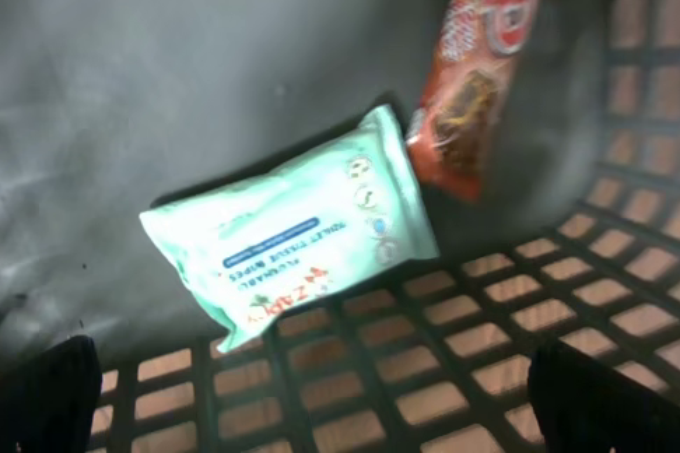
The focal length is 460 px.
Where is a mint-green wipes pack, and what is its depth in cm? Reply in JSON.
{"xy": [284, 236], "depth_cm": 21.0}
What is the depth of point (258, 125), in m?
0.222
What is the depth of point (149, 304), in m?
0.234
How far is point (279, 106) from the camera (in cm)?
22.2
